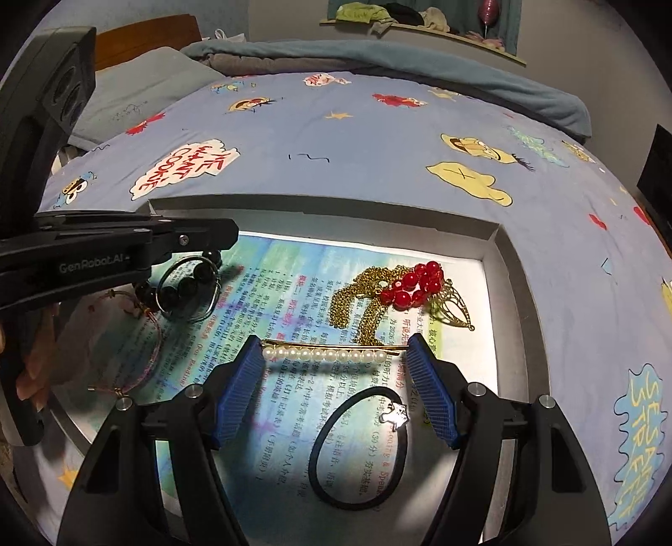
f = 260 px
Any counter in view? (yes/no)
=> no
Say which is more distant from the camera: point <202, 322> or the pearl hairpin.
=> point <202, 322>
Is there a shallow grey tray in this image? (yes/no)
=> yes
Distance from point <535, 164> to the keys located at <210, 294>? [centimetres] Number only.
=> not in the image
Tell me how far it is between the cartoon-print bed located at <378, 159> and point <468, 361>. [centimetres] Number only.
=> 23.3
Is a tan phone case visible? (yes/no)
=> no
